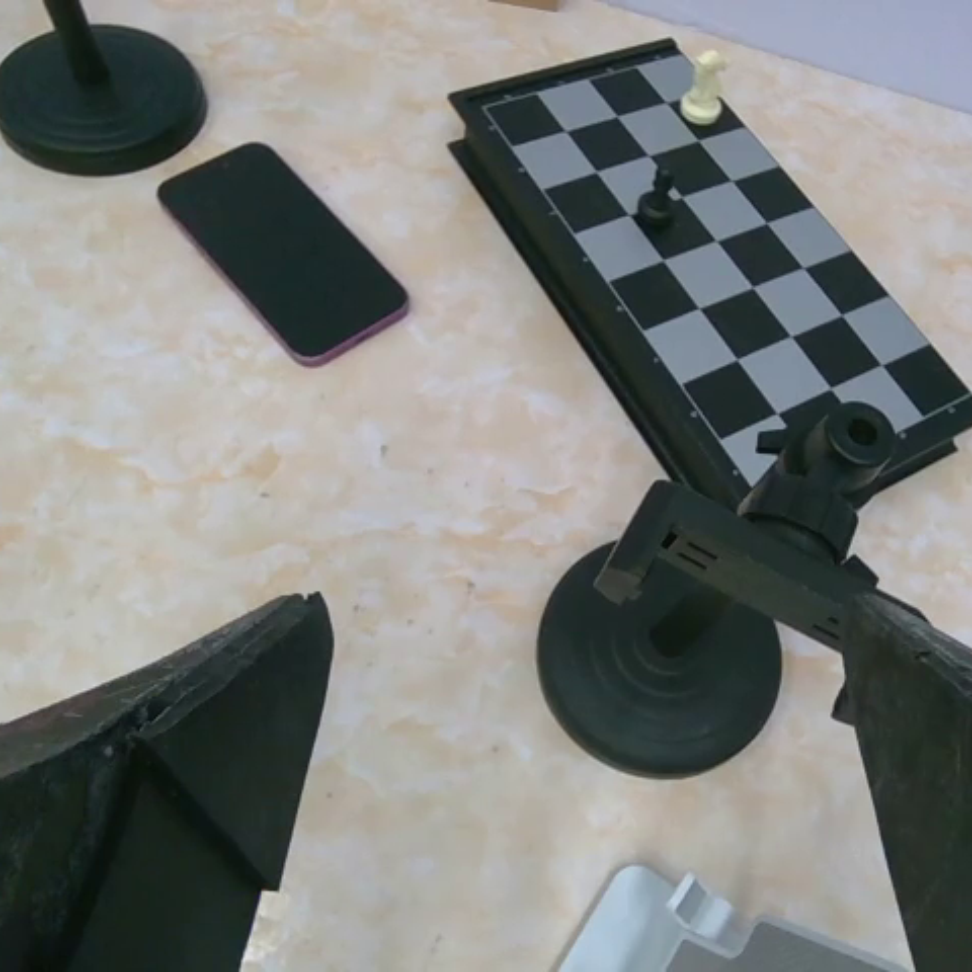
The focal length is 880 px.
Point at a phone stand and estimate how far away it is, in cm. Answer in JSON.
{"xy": [98, 86], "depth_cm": 49.5}
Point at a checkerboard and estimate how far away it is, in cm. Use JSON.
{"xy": [742, 292], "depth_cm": 47.1}
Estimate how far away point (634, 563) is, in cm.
19.3
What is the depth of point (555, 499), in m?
0.439
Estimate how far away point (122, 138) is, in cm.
48.4
